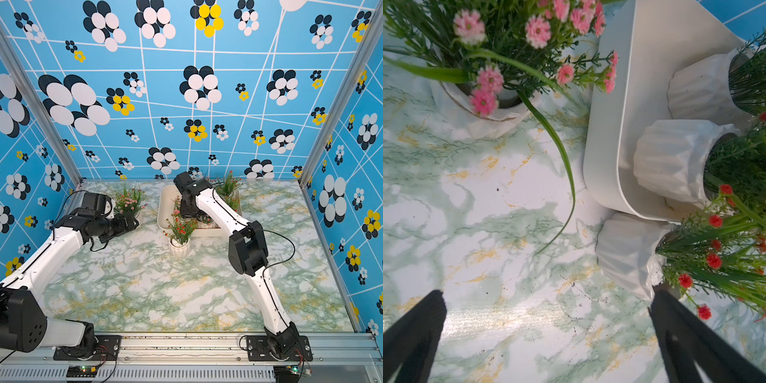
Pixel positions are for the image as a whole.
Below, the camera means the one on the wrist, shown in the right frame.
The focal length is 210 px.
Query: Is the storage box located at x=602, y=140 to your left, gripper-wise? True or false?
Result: false
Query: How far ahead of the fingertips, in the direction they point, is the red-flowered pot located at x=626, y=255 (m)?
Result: 0.116 m
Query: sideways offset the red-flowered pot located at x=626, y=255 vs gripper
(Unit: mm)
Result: 92 mm right
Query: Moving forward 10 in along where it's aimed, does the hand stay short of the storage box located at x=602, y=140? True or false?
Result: false
